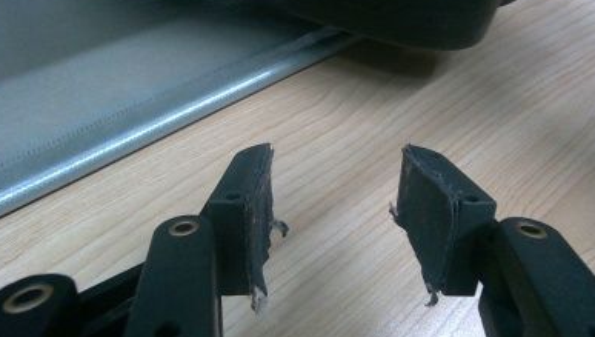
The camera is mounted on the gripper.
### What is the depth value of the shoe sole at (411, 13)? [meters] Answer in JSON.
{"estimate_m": 0.17}

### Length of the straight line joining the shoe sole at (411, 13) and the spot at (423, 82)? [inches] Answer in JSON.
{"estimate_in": 2}

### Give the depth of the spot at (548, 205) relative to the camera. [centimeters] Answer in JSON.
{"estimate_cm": 16}

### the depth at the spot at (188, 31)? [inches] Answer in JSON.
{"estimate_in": 9}

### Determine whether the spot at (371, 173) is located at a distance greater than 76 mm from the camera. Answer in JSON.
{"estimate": true}

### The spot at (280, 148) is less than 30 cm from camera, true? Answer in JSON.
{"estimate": true}

